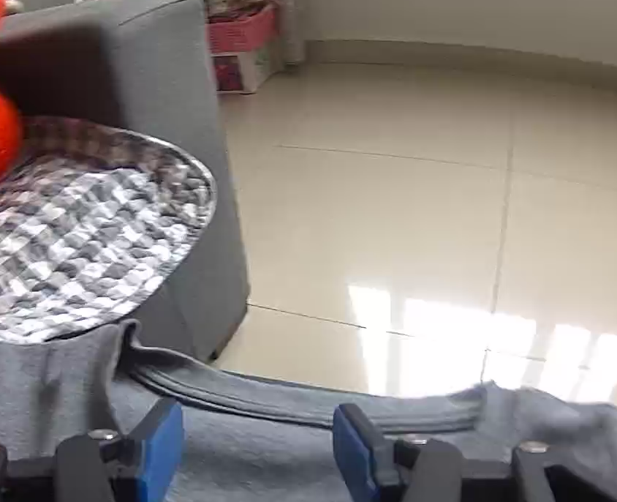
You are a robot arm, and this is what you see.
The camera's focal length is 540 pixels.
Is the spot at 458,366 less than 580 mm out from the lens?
No
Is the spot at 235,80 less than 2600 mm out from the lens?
Yes
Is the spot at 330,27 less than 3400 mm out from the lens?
Yes
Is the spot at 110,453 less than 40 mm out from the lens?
No
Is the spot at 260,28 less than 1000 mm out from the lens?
No
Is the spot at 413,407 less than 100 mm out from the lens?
No
